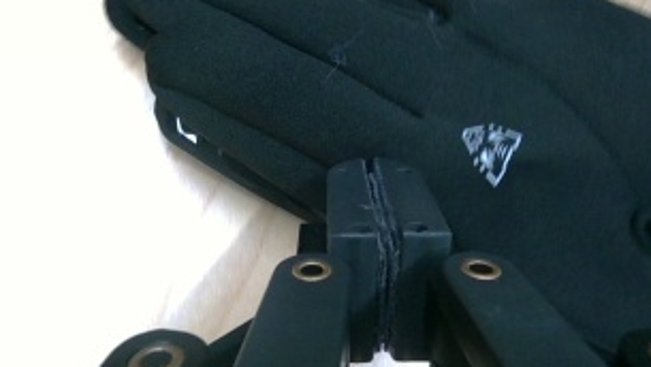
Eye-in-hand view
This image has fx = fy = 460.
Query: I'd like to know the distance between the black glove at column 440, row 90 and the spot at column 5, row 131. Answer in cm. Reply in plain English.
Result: Taking depth into account, the black glove at column 440, row 90 and the spot at column 5, row 131 are 11.1 centimetres apart.
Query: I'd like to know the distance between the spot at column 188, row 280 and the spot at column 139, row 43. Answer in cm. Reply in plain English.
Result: Taking depth into account, the spot at column 188, row 280 and the spot at column 139, row 43 are 6.4 centimetres apart.
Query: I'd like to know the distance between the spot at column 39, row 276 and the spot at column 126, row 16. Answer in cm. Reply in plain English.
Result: Taking depth into account, the spot at column 39, row 276 and the spot at column 126, row 16 are 7.1 centimetres apart.
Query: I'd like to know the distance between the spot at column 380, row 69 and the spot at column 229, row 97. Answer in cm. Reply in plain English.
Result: Taking depth into account, the spot at column 380, row 69 and the spot at column 229, row 97 are 3.9 centimetres apart.
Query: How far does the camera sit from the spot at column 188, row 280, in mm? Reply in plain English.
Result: From where the picture was taken, the spot at column 188, row 280 is about 113 millimetres away.
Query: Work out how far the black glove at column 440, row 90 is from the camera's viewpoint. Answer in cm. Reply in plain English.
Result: Measured from the camera, the black glove at column 440, row 90 is 11.8 centimetres away.
